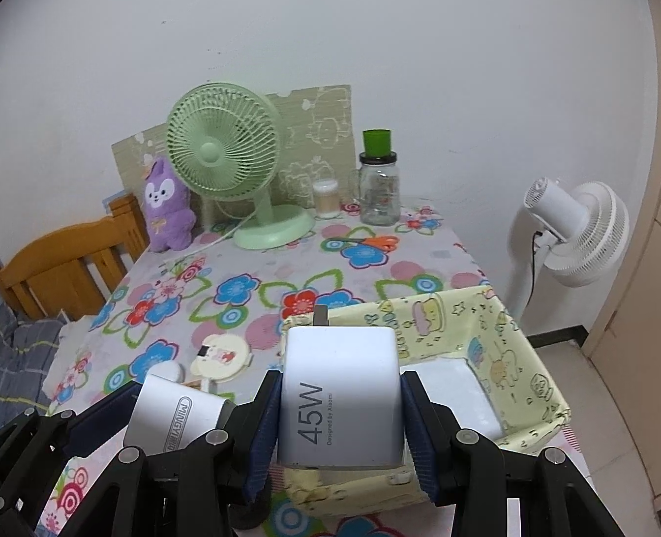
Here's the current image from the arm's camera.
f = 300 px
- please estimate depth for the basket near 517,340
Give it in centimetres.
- about 21.5 centimetres
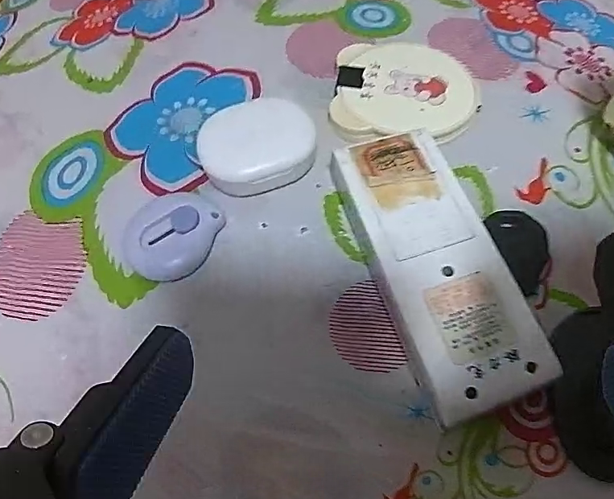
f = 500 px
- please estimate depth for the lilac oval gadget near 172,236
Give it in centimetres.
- about 19.9 centimetres
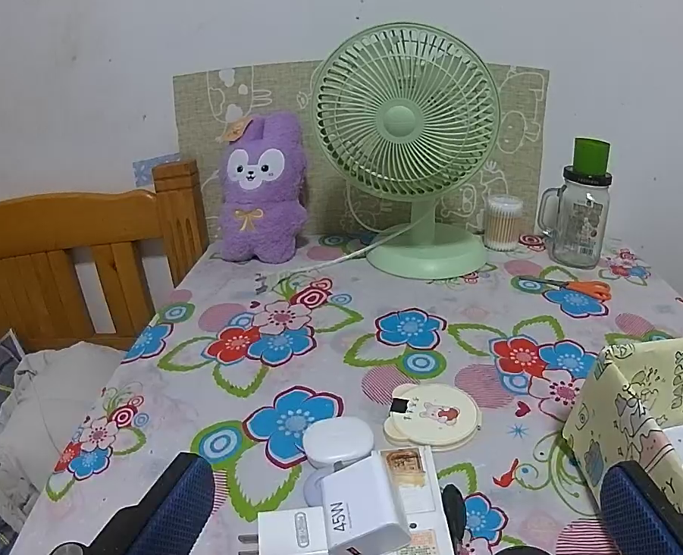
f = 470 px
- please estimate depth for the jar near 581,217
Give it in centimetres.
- about 58.9 centimetres
